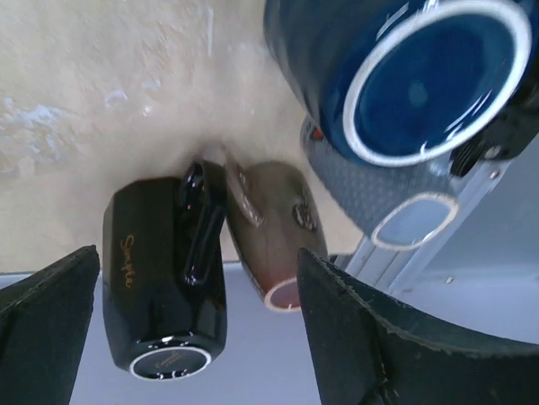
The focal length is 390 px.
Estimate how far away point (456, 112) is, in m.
0.155
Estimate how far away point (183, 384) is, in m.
0.335
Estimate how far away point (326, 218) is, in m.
0.326
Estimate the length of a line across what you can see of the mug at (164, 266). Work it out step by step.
Physical span ≈ 12.5 cm
Endpoints: (164, 178), (164, 380)
Span in the image = 380 − 178 = 202 px
